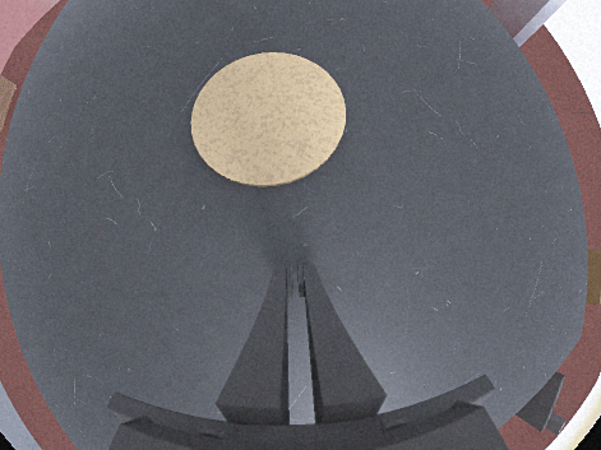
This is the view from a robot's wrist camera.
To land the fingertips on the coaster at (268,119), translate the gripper 14 millimetres to the left, 76 millimetres up and 30 millimetres forward.
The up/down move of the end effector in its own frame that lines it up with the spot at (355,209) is 28 millimetres up.
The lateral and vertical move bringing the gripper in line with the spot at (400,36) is 87 millimetres to the right and 158 millimetres up.
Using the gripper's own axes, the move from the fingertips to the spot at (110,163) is 128 millimetres to the left, 57 millimetres up and 29 millimetres forward.
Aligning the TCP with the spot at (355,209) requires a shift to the right.
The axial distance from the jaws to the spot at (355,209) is 14 millimetres.
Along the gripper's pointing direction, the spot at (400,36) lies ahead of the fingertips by 67 millimetres.
